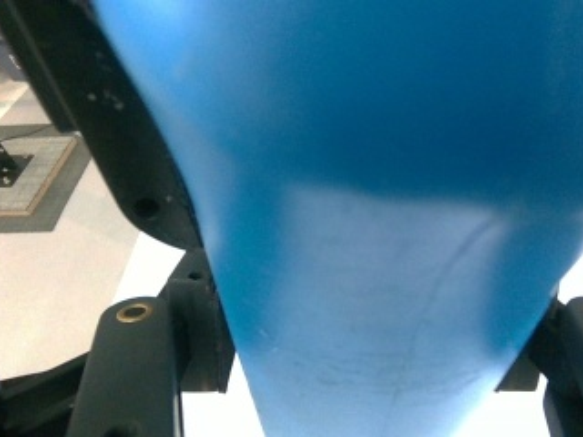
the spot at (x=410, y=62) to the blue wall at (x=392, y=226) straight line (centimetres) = 1.7
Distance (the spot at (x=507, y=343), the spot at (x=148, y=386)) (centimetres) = 5.5
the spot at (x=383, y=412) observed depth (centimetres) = 7.5
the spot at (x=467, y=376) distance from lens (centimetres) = 6.7
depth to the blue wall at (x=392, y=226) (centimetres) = 4.2
